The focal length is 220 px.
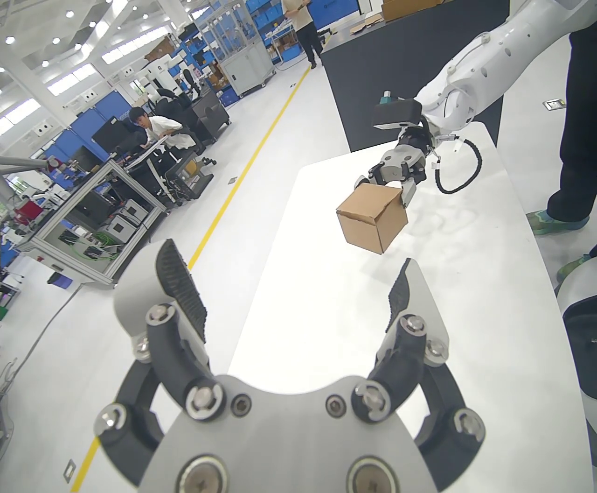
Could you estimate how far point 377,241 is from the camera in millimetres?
371

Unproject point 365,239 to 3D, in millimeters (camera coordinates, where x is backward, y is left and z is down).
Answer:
(-391, -130, -17)

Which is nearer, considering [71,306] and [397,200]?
[397,200]

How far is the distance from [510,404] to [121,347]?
241.0 cm

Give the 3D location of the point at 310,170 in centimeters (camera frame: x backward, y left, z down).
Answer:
(-83.9, -7.1, -29.9)

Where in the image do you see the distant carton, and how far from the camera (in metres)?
(373, 216), 0.337 metres

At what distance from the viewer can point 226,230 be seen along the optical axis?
216.3 cm

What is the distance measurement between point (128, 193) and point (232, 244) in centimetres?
204.4

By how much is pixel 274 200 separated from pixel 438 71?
1.486 meters

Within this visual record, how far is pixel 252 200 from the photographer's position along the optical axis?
229.3 centimetres

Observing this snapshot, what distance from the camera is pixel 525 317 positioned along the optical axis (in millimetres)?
320

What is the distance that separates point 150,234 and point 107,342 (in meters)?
1.493

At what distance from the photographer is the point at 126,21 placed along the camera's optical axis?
4998mm

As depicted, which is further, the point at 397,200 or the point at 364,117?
the point at 364,117

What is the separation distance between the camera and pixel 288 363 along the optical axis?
1.484 feet

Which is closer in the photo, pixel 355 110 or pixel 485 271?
pixel 485 271

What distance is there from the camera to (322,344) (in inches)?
17.48

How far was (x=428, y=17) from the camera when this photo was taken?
765 mm
